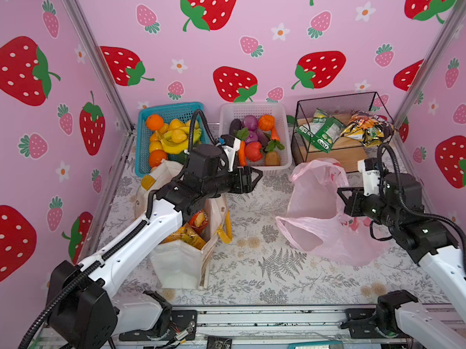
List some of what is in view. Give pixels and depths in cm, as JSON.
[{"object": "colourful snack packet", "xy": [371, 129], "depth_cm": 92.4}, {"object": "yellow toy lemon", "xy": [178, 136], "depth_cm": 109.5}, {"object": "green snack packet", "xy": [323, 132], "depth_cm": 93.6}, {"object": "orange toy pumpkin", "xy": [266, 122], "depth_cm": 116.7}, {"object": "orange toy tangerine", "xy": [155, 122], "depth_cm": 114.8}]
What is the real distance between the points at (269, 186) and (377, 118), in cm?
44.0
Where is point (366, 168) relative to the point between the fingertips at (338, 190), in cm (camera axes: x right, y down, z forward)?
4.0, -6.6, -8.7
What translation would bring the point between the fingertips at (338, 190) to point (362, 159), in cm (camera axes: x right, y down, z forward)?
3.6, -8.9, -7.5
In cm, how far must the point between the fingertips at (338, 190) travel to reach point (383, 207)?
15.7
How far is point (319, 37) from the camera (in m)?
0.97
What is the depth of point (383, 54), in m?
1.03
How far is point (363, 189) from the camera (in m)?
0.68
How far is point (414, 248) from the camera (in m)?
0.54
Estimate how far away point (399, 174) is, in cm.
55.4
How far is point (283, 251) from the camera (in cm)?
88.7
